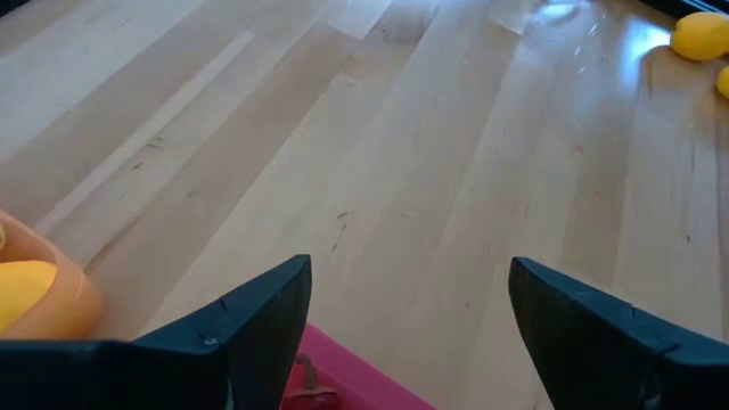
the yellow lemon at (26, 277) horizontal offset from tool tip - 166 millimeters left
fingers to the yellow lemon at (26, 277) forward along the tool axis - 49 millimeters
EE-frame vertical error the yellow lemon at (26, 277) - 31 millimeters down
